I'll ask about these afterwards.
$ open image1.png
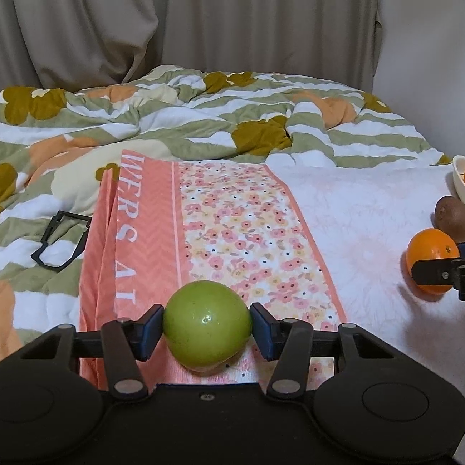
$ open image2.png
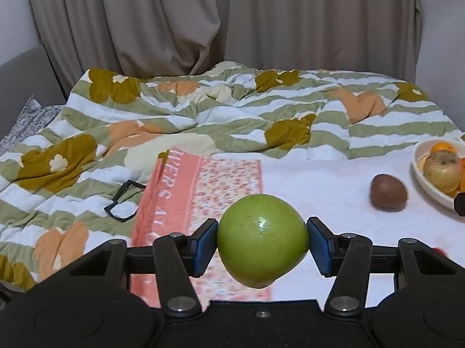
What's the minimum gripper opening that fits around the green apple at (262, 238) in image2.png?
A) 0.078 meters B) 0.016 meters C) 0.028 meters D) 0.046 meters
D) 0.046 meters
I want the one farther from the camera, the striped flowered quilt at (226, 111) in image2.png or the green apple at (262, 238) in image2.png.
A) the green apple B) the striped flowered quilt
B) the striped flowered quilt
